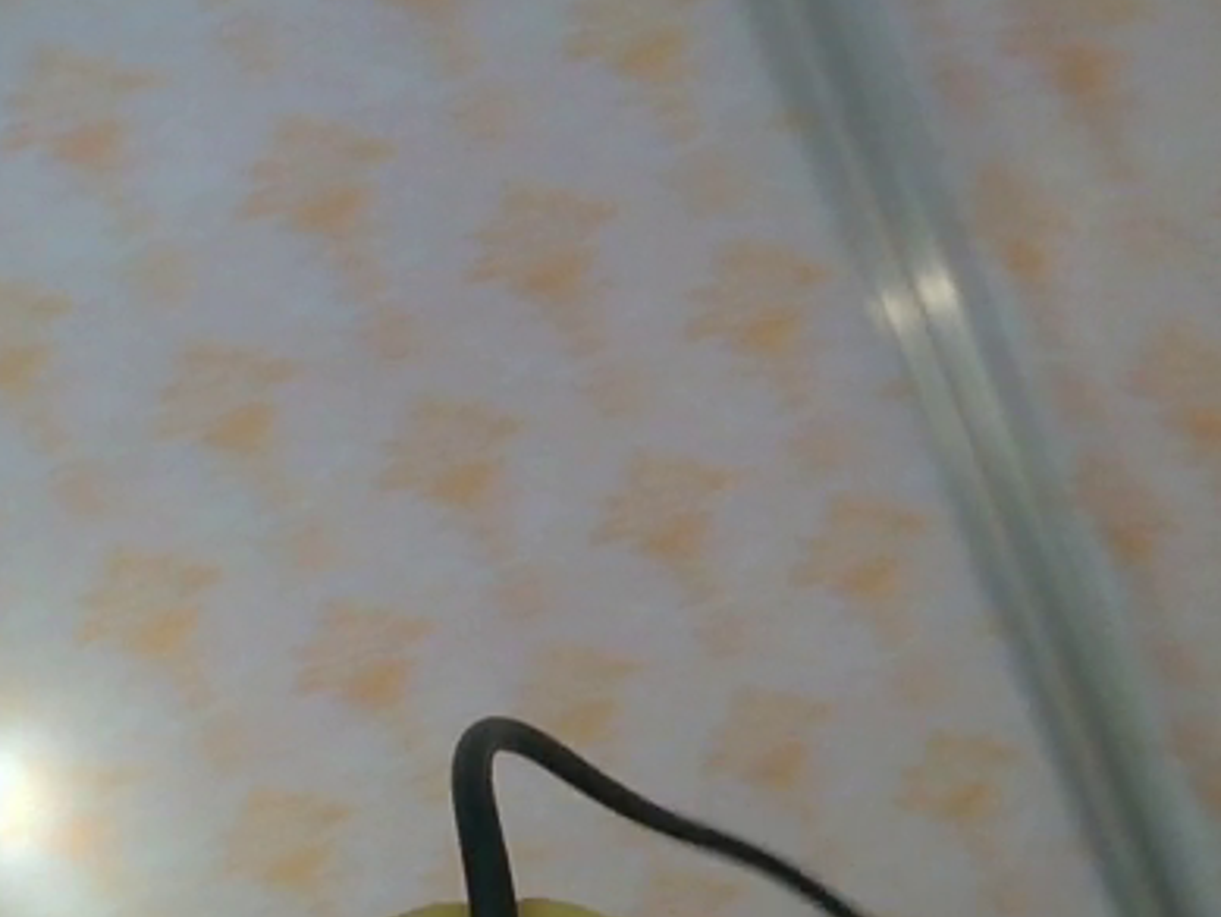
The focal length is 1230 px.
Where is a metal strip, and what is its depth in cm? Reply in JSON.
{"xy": [984, 466], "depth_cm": 52.3}
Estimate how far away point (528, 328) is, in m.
0.508
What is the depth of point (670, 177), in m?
0.503
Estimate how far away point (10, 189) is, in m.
0.474
